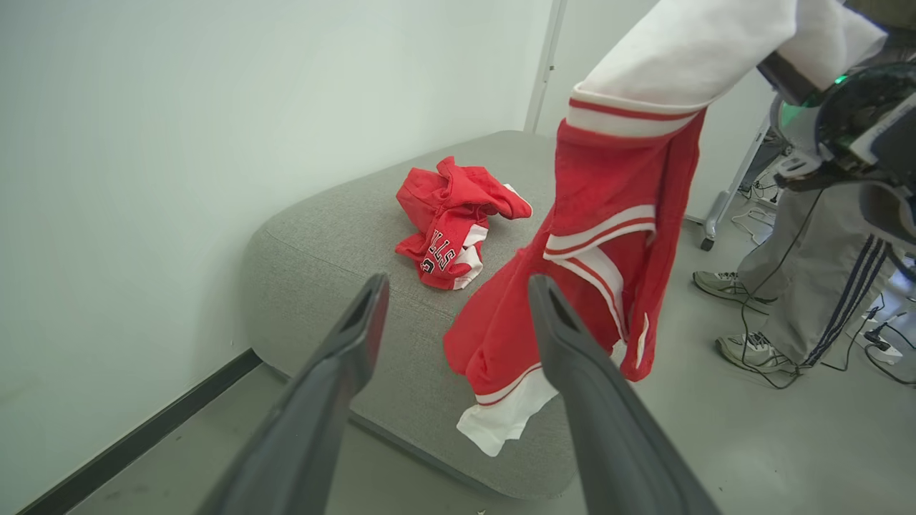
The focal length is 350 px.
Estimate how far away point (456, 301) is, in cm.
40.7
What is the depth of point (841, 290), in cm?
71.8
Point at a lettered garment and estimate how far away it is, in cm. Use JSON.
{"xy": [446, 222], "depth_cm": 40.0}
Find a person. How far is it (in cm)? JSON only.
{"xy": [808, 286], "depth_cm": 77.6}
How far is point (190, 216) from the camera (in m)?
0.455
